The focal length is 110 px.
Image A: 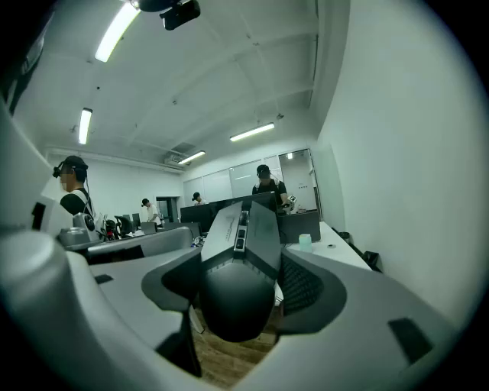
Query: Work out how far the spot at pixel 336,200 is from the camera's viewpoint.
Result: From the look of it, the spot at pixel 336,200 is 2.12 metres from the camera.
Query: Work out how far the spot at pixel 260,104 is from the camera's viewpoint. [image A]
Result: The camera depth at the spot at pixel 260,104 is 2.54 metres.
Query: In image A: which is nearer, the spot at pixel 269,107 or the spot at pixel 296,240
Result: Out of the spot at pixel 269,107 and the spot at pixel 296,240, closest to the camera is the spot at pixel 296,240.
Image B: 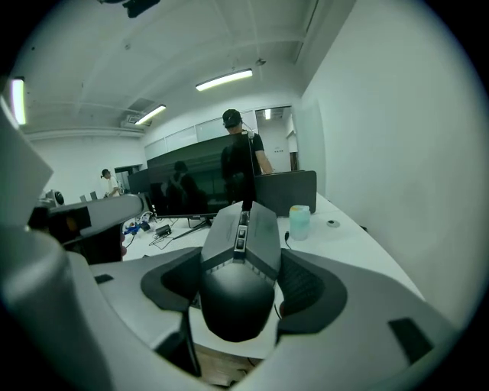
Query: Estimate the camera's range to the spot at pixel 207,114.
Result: In camera coordinates, the spot at pixel 207,114 has a depth of 2.58 metres.
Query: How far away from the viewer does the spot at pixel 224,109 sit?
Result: From the lens, the spot at pixel 224,109 is about 2.48 metres away.
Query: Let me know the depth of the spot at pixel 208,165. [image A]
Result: In camera coordinates, the spot at pixel 208,165 has a depth of 4.05 metres.
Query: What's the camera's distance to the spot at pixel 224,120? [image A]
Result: The z-distance from the camera to the spot at pixel 224,120 is 3.03 metres.
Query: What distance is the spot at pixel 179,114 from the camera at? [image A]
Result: The range from the camera to the spot at pixel 179,114 is 2.39 metres.
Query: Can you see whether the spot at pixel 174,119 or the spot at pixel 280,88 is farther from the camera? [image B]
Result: Given the spot at pixel 174,119 and the spot at pixel 280,88, the farther one from the lens is the spot at pixel 174,119.
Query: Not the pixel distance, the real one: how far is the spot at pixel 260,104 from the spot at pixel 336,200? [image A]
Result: The spot at pixel 336,200 lies at a distance from the spot at pixel 260,104 of about 2.97 metres.
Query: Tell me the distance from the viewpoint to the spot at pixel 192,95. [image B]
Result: The estimated depth of the spot at pixel 192,95 from the camera is 2.42 metres.
